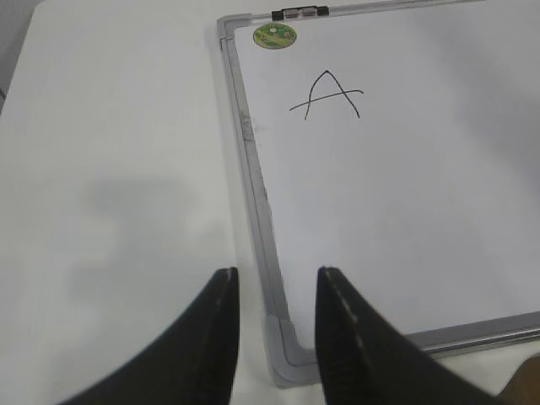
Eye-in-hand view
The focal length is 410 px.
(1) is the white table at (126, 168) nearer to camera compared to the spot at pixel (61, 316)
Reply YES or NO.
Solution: NO
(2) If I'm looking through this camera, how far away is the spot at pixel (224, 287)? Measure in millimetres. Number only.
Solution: 102
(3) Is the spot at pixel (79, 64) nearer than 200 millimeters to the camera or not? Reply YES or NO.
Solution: NO
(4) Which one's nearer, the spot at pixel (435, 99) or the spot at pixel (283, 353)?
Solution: spot at pixel (283, 353)
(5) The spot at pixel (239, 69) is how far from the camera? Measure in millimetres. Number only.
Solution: 506
